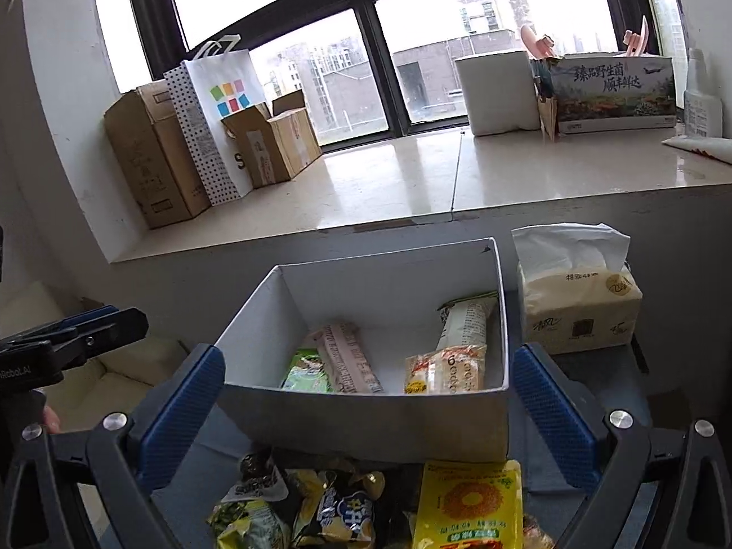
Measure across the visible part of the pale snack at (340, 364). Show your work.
Physical size ≈ 4.9 cm
Edges: (326, 372), (363, 354)
Apparent size = sqrt((363 - 326)^2 + (372 - 354)^2) = 41 px
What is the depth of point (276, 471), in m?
0.28
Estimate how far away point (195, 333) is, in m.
0.78
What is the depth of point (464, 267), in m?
0.39
